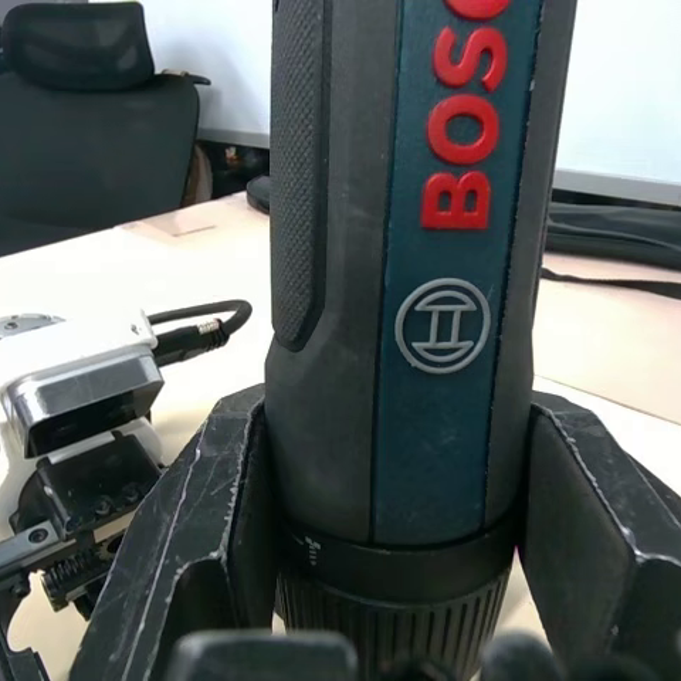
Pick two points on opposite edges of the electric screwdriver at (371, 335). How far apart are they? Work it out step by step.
True size ≈ 3.2 cm
Endpoints: (274, 333), (530, 339)
Size in pixels = √((530 - 274)² + (339 - 333)²) = 256 px
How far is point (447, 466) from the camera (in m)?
0.070
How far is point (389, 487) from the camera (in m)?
0.069
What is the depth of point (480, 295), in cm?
6.5
